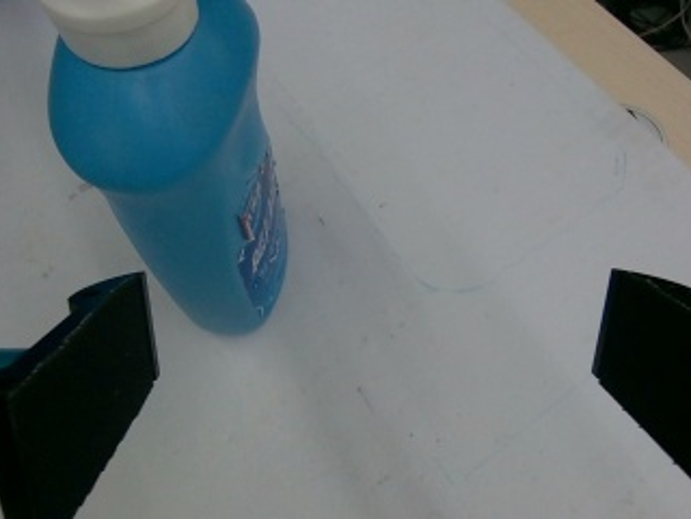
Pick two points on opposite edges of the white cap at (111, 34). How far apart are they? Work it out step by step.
Real span ≈ 2.7 cm
Edges: (61, 34), (188, 34)
Span in pixels = 188 − 61 = 127 px
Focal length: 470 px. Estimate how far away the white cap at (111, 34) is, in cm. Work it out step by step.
Depth = focal length × real span / span in pixels = 470 × 2.7 / 127 = 10.0 cm
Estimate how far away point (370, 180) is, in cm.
30.1
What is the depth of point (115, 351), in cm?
8.3
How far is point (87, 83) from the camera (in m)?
0.11
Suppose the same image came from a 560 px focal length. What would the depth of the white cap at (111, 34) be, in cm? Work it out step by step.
Depth = focal length × real span / span in pixels = 560 × 2.7 / 127 = 11.9 cm
